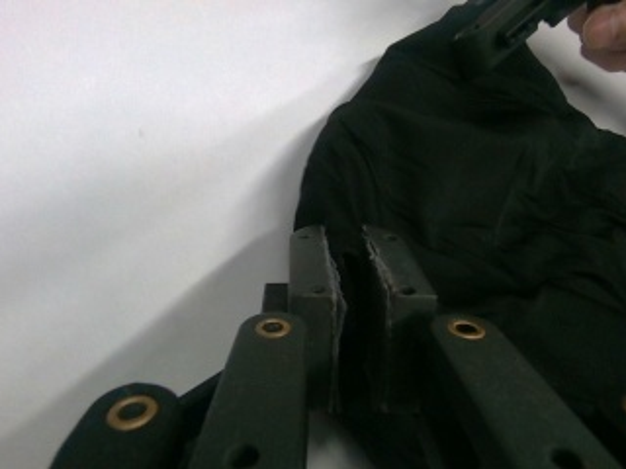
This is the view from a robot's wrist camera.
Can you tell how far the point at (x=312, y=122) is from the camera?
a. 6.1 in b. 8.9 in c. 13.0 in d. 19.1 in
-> a
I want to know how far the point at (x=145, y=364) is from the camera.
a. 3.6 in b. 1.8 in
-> a
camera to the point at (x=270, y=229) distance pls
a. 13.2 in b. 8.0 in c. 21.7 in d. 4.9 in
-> d
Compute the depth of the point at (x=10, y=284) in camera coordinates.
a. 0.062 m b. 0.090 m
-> b
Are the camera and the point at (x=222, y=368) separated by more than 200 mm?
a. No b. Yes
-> a
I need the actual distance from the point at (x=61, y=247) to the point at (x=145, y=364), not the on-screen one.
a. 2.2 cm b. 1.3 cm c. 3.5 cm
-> c
